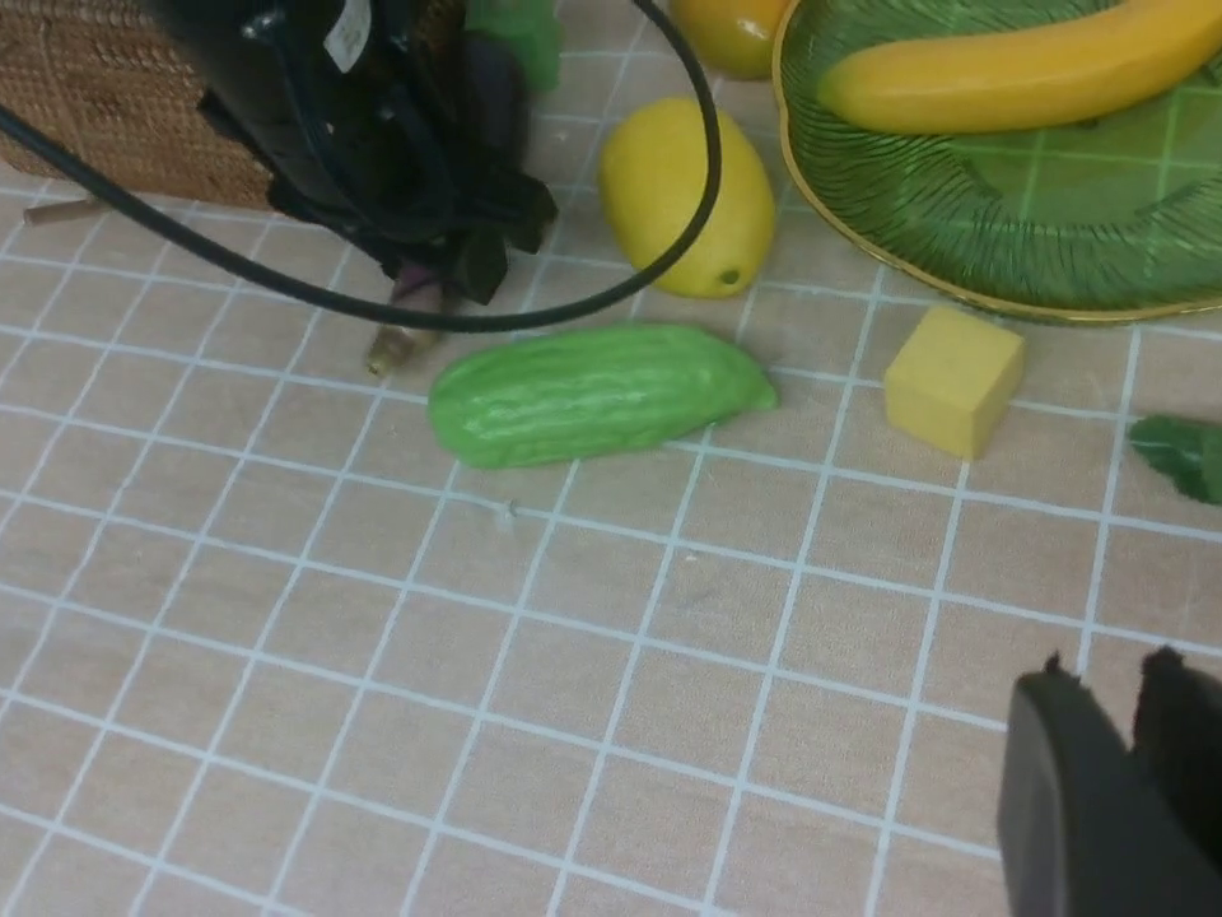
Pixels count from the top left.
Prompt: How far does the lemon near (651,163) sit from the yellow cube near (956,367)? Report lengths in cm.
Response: 13.9 cm

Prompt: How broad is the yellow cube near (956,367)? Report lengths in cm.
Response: 4.3 cm

